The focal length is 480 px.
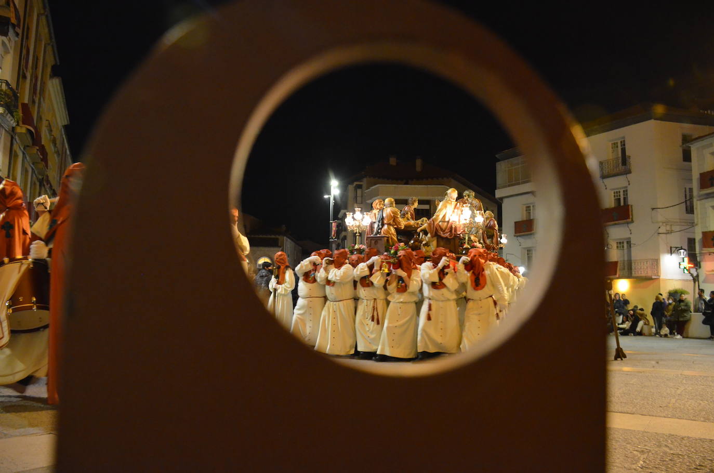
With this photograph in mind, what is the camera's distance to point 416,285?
8266 mm

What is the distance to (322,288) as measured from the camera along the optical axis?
9.55 metres

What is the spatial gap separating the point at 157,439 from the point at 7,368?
180 inches

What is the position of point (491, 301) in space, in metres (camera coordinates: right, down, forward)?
(2.24, 1.08, 8.00)

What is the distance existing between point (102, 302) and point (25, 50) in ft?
70.7

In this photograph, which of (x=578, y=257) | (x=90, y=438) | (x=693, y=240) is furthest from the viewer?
(x=693, y=240)

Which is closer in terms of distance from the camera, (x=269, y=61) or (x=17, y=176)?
(x=269, y=61)

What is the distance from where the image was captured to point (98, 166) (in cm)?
112

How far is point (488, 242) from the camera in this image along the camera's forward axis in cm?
1179

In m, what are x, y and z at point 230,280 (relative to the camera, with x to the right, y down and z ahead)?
(-0.30, 0.11, 1.14)

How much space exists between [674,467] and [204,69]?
336cm

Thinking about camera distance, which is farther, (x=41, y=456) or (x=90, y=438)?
(x=41, y=456)

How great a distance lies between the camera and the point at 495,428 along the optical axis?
4.10 feet

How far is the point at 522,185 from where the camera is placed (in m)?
33.1

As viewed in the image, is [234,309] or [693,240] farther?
[693,240]

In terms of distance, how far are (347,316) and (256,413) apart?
7867mm

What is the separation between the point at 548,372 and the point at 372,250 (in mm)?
7718

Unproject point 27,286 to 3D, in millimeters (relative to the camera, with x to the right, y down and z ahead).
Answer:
(-3105, 472, 4527)

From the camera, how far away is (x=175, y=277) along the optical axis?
1.13 meters

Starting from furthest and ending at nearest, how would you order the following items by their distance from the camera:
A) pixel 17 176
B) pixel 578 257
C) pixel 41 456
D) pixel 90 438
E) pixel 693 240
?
pixel 693 240, pixel 17 176, pixel 41 456, pixel 578 257, pixel 90 438

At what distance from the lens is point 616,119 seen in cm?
2905

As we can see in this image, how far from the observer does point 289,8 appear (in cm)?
121

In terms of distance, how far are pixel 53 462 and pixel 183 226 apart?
2.03 ft
